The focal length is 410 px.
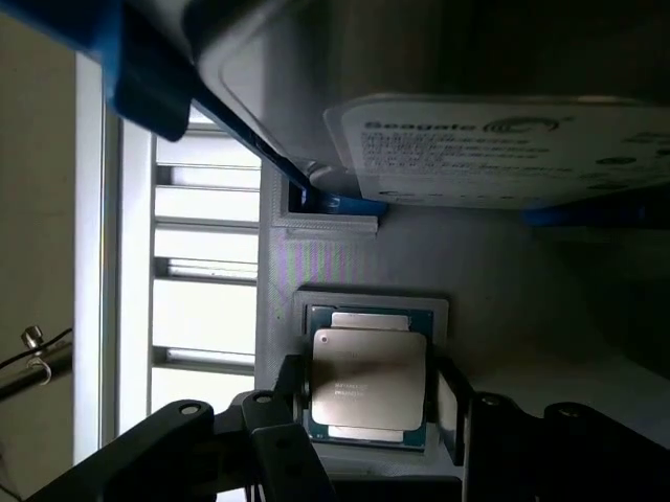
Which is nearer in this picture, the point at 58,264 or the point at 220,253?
the point at 220,253

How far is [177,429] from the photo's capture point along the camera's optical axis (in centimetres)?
8.7

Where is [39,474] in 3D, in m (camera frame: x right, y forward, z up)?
(-0.815, 1.126, -0.604)

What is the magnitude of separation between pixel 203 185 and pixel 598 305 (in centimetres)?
16.5

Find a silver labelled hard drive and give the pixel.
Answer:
(492, 146)

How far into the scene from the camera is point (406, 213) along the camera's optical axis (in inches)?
6.31

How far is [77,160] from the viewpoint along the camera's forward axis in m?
0.17

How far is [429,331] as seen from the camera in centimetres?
15.2

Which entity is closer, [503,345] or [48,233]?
[503,345]

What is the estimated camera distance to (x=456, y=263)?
16.0 cm

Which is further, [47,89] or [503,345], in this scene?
[47,89]

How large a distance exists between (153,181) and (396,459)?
15.1cm

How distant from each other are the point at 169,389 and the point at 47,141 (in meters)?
1.18

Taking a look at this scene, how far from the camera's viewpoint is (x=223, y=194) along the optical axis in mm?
173

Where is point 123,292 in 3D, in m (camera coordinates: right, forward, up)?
(-0.094, 0.182, -0.016)

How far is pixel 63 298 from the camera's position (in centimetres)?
110.2

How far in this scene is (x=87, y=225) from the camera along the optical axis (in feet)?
0.58

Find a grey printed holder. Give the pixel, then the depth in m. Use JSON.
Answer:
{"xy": [315, 263], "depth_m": 0.164}

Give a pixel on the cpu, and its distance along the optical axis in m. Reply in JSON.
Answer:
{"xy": [369, 382], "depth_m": 0.151}

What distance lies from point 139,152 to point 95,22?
0.517ft
